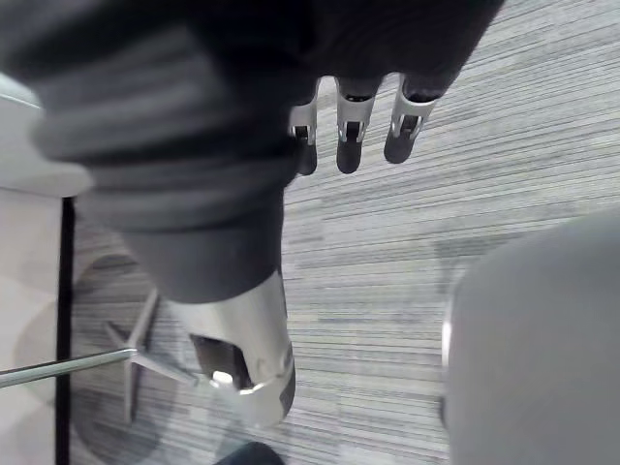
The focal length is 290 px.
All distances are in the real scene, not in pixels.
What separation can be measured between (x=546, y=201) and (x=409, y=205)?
21.5 cm

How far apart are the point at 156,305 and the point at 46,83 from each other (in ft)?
3.42

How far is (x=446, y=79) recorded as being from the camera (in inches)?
3.17

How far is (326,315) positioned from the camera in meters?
0.65

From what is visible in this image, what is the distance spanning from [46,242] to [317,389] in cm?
116.6

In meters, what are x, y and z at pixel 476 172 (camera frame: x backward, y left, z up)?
(-0.534, -0.316, 0.128)

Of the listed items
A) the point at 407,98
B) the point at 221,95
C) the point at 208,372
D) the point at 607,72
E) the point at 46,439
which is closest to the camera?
the point at 221,95

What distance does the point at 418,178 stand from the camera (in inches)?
23.13

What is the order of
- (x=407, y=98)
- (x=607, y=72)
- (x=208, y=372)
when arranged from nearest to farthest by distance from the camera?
(x=208, y=372) < (x=407, y=98) < (x=607, y=72)

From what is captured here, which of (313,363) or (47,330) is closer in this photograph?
(313,363)

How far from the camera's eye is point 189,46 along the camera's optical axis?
3.9 cm

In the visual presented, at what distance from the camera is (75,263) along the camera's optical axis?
1231 millimetres

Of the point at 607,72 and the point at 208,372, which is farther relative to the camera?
the point at 607,72

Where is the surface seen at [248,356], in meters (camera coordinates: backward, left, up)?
(-0.075, 0.014, -0.029)

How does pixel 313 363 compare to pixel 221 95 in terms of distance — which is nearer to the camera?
pixel 221 95

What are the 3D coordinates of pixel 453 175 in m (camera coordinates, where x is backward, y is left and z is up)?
(-0.553, -0.285, 0.127)

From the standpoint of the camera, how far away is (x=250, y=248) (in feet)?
0.20

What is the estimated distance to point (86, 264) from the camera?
1255 mm

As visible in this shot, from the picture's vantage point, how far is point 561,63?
1.602 ft

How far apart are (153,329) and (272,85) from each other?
1.06 meters

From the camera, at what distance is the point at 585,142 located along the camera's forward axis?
0.46 metres

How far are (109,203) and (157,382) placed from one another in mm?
1052

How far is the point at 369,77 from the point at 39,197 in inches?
58.10
